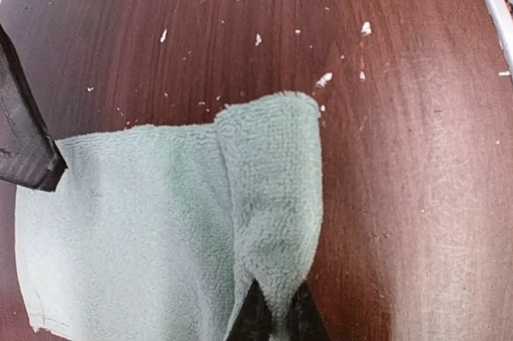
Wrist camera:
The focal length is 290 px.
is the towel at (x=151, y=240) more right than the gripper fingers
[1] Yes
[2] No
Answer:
2
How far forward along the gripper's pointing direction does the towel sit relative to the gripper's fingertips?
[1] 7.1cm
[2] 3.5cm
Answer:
2
